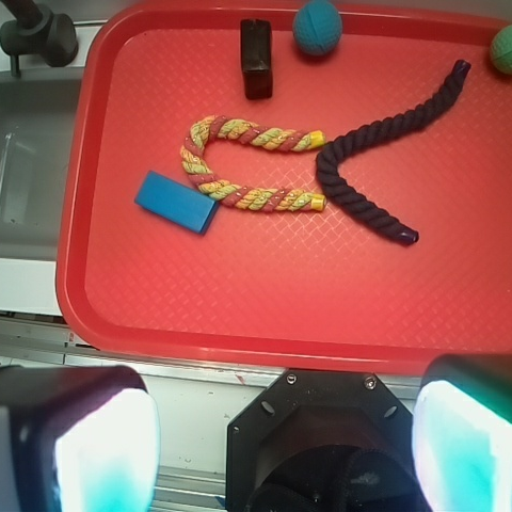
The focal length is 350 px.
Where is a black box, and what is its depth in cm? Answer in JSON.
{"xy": [257, 59], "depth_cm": 26.3}
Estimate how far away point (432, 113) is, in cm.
28.7
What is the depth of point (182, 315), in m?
0.284
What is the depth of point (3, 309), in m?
0.308
